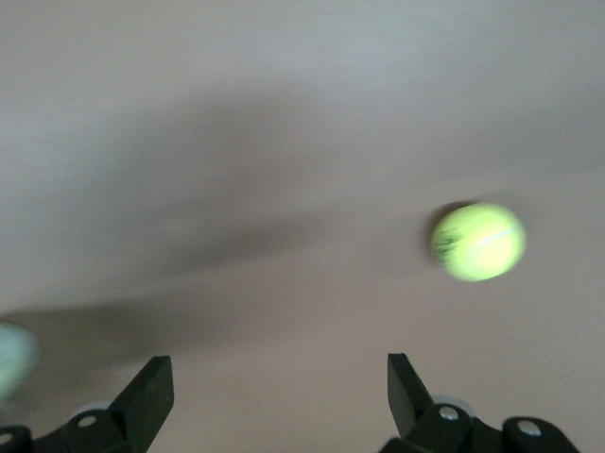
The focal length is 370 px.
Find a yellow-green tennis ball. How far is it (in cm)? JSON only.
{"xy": [477, 241], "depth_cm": 30.5}
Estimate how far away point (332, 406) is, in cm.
46.0
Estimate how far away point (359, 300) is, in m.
0.398
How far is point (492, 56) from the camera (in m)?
0.305
